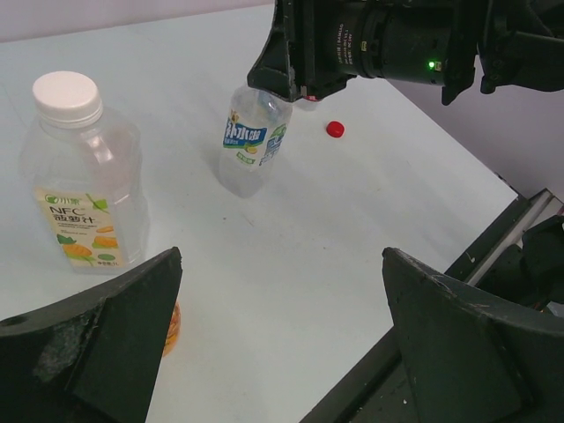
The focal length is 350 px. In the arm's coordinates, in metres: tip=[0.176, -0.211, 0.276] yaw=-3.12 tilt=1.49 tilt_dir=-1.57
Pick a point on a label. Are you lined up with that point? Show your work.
Label: at (79, 218)
Where the gripper would land if lowered straight down: (219, 372)
Error right in the picture ~ -0.141 m
Error up in the picture ~ 0.095 m
Picture right, in the arm's axes = (cos(yaw), sin(yaw)) = (cos(-3.12), sin(-3.12)) = (-1.000, -0.022)
Picture up, in the arm's axes = (-sin(yaw), cos(yaw)) = (0.022, -1.000)
Move = error right * picture right + error up * picture up = -0.141 * (-1.000, -0.022) + 0.095 * (0.022, -1.000) = (0.143, -0.092) m
Goal = tip + move = (0.176, -0.211) + (0.143, -0.092) = (0.319, -0.303) m
Distance to move = sqrt(0.143**2 + (-0.092)**2) = 0.170 m
Lined up (within 0.02 m)? 0.170 >= 0.02, so no
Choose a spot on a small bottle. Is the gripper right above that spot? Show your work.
Small bottle: at (81, 153)
Where the gripper would land if lowered straight down: (219, 372)
Error right in the picture ~ -0.130 m
Error up in the picture ~ 0.108 m
Picture right, in the arm's axes = (cos(yaw), sin(yaw)) = (cos(-3.12), sin(-3.12)) = (-1.000, -0.022)
Picture up, in the arm's axes = (-sin(yaw), cos(yaw)) = (0.022, -1.000)
Move = error right * picture right + error up * picture up = -0.130 * (-1.000, -0.022) + 0.108 * (0.022, -1.000) = (0.132, -0.105) m
Goal = tip + move = (0.176, -0.211) + (0.132, -0.105) = (0.308, -0.316) m
Distance to move = sqrt(0.132**2 + (-0.105)**2) = 0.169 m
Lined up (within 0.02 m)? 0.169 >= 0.02, so no
